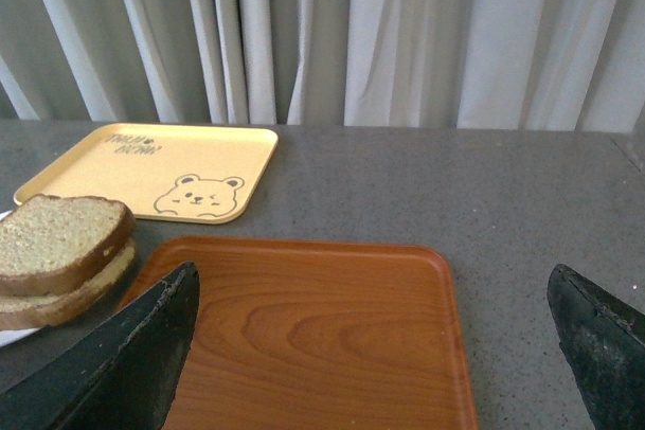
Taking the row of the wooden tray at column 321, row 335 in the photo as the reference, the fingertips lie above it.
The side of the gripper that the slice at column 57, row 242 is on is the left.
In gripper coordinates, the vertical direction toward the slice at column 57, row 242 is down.
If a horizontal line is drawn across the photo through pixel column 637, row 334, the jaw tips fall above it.
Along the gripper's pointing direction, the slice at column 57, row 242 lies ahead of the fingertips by 21 centimetres.
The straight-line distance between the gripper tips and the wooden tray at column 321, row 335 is 29 centimetres.
